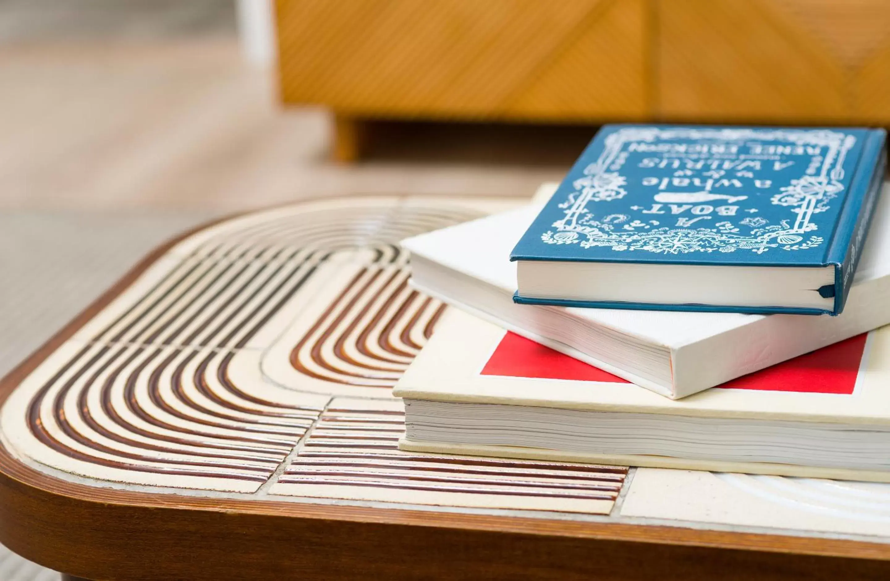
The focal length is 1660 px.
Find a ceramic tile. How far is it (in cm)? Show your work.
Pixel: (431, 478)
Edges: (300, 451), (615, 496)
Size in the image = sqrt((615 - 300)^2 + (496 - 451)^2) = 318 px
Actual size: about 18.5 cm
Depth = focal length * actual size / size in the image = 1660 * 18.5 / 318 = 96.6 cm
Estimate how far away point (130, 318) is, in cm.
123.1
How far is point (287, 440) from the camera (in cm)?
101.7
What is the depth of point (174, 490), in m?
0.967
